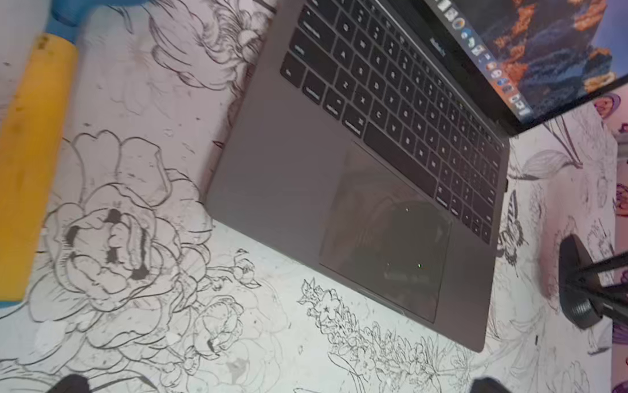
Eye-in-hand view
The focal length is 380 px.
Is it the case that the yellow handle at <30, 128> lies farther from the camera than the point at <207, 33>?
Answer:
No.
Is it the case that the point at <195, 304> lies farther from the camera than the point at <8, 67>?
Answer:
Yes.
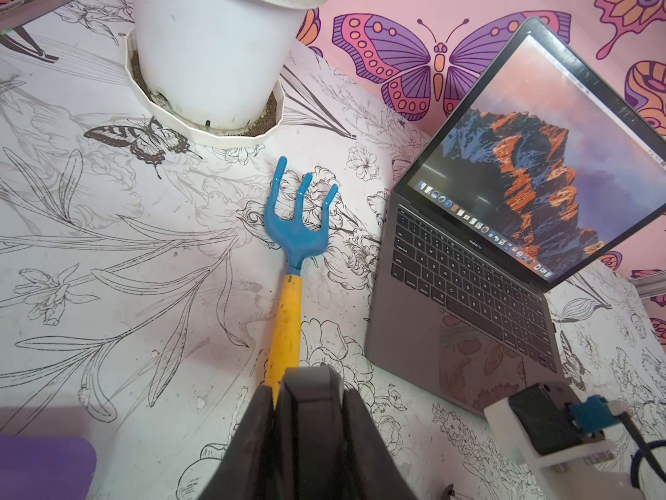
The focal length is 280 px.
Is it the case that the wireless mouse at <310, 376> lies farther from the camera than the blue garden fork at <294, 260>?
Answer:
No.
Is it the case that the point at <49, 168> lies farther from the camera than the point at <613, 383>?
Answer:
No.
